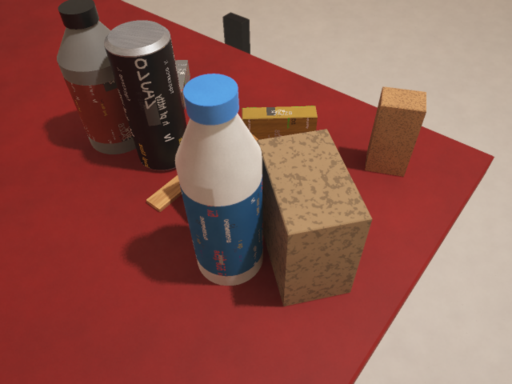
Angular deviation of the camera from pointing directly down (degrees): 41°
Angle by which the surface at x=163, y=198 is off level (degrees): 1°
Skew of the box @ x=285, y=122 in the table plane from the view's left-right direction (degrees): 1°
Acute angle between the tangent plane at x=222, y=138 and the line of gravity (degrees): 24°
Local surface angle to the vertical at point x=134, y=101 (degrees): 0°
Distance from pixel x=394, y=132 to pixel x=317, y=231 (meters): 0.165 m
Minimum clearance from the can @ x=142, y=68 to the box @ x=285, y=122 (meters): 0.056 m
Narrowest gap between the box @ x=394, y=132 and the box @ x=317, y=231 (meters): 0.070 m
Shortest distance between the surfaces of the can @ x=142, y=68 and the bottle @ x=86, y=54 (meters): 0.006 m
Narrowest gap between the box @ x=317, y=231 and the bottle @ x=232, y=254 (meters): 0.004 m
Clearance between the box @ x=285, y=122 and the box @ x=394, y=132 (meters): 0.056 m
